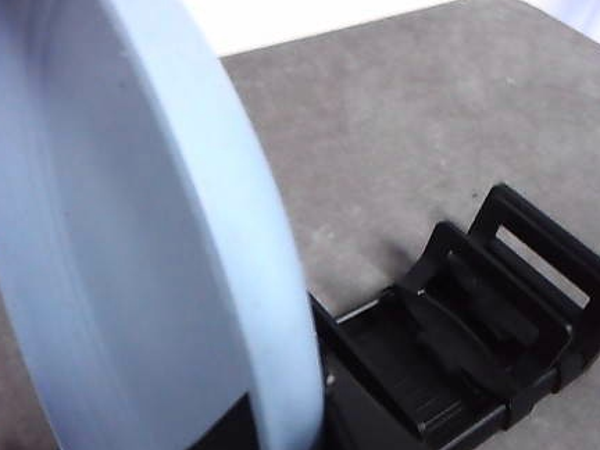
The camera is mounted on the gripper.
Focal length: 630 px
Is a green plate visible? no
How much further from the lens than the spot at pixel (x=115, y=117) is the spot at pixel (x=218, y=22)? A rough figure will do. 48 centimeters
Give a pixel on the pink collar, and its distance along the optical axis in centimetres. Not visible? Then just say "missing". missing
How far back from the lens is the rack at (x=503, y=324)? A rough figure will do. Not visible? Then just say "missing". 41 centimeters
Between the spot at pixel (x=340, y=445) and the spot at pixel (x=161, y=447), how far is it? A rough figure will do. 11 centimeters
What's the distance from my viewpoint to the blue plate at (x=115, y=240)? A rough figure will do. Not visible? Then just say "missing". 19 centimeters
